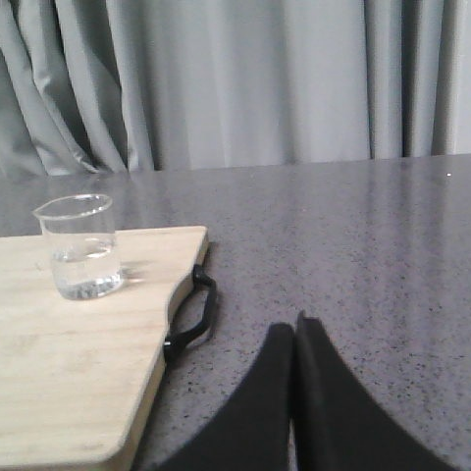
How far does the arm still need to advance before the fingertips are even with the dark handle at (x=192, y=317) (inches)? 7.6
Lateral offset direction of the dark handle at (x=192, y=317) relative to the TCP: left or right? left
